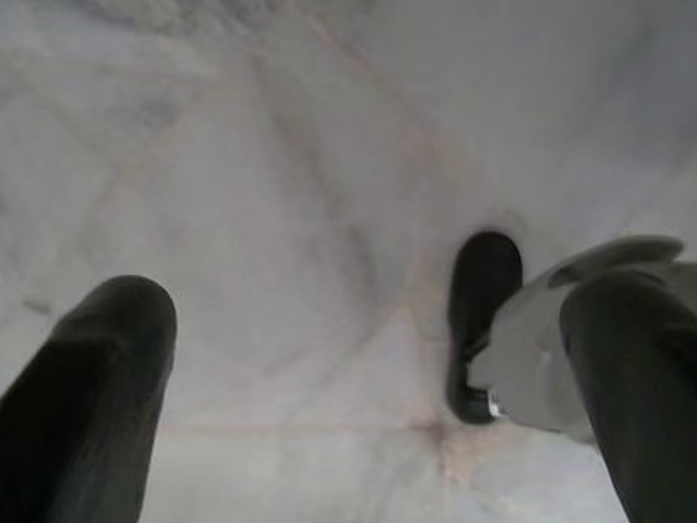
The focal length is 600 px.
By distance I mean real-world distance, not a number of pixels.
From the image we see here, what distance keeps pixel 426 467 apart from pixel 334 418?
0.101m

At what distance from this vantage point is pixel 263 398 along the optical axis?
59.0cm

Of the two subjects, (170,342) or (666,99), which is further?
(666,99)

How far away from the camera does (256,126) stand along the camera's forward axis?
1.867 ft

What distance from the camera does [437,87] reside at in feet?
1.831

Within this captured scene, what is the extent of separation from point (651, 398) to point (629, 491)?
1.6cm

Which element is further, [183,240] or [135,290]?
[183,240]

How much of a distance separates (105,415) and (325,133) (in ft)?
1.701

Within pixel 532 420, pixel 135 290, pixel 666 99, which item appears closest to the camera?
pixel 135 290

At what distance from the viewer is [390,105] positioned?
22.12 inches

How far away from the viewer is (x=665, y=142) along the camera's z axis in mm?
551

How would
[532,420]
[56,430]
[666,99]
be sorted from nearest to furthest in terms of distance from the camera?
[56,430] < [532,420] < [666,99]

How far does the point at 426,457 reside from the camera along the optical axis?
0.585 metres

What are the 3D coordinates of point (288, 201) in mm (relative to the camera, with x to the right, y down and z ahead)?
(-57, -57, 575)

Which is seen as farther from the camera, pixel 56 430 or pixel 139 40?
pixel 139 40

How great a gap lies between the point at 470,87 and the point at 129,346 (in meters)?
0.527

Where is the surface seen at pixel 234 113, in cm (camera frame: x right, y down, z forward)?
(-10.8, -14.0, 56.9)

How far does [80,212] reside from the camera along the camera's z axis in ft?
1.913

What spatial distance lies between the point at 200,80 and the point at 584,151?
1.186 feet

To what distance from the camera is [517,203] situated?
22.13 inches

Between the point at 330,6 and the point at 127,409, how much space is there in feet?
1.789

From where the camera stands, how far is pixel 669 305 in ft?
0.289

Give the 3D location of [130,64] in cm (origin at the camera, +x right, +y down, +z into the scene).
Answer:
(-20.8, -18.8, 56.9)
